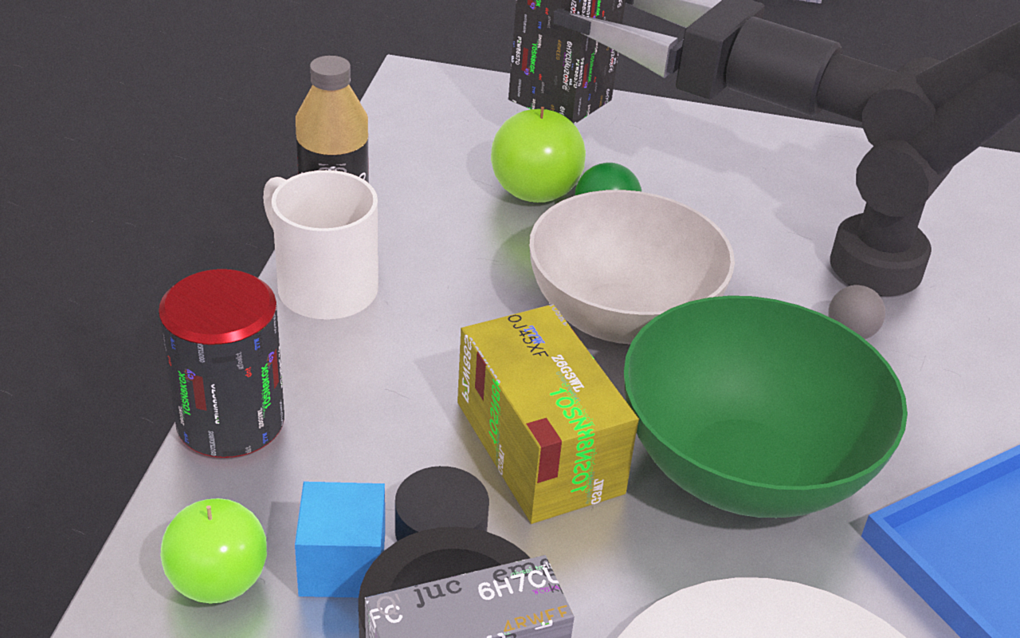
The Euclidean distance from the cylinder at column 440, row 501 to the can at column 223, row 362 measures 16.2 cm.
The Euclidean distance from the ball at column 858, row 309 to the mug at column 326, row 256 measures 40.2 cm.
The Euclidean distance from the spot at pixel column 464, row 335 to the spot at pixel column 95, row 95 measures 191.4 cm.
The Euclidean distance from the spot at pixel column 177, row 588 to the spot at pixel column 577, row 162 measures 50.6 cm.
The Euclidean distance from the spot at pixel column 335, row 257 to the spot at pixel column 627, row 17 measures 213.5 cm.
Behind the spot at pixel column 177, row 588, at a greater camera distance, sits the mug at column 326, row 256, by 18.7 cm.
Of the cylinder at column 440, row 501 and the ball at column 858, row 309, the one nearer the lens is the cylinder.
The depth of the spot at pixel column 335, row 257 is 96.0 cm.
